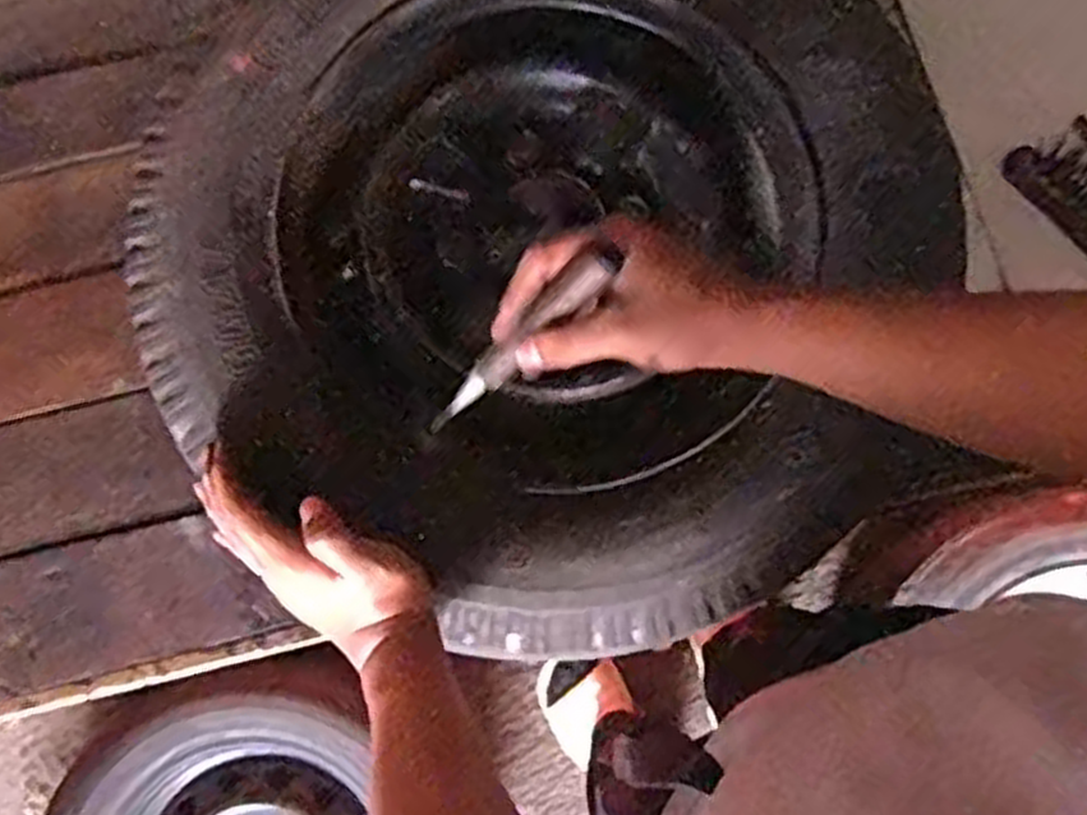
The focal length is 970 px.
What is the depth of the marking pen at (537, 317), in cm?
50.3
